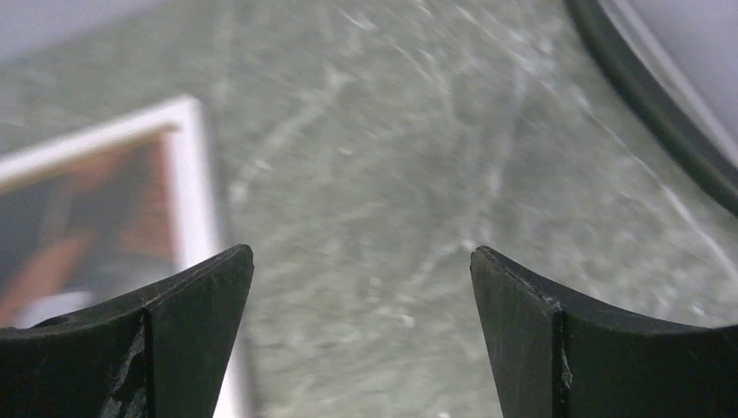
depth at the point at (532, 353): 0.09 m
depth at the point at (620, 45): 0.31 m
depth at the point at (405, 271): 0.30 m
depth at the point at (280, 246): 0.32 m
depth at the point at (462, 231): 0.30 m
